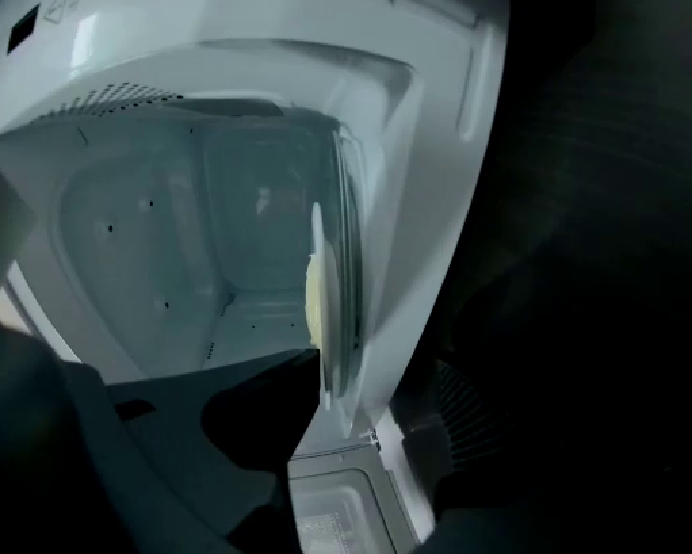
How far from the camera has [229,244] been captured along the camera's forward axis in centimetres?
33.5

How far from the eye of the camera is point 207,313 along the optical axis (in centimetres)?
30.9

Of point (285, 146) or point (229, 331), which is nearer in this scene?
point (285, 146)

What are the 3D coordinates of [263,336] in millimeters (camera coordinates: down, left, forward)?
(92, 128, 309)

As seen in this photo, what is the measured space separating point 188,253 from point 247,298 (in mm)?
130

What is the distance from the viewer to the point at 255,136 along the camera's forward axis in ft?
0.751

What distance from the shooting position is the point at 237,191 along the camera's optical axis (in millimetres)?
279

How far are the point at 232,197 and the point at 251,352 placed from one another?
0.751 feet

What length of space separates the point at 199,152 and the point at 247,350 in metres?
0.288

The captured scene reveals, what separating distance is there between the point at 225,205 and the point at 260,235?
0.073 metres

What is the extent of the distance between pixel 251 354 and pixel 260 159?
269 millimetres

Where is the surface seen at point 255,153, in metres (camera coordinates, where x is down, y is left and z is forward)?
(-0.165, 0.130, 0.244)

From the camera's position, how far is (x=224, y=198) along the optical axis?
0.931 feet

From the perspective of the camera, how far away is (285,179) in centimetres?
26.9

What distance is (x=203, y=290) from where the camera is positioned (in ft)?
1.042

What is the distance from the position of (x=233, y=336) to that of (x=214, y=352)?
0.039 m

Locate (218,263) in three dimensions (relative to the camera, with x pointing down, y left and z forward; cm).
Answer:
(-2.0, 23.2, 35.0)

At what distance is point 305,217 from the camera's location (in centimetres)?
30.7

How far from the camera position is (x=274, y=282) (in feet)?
1.272
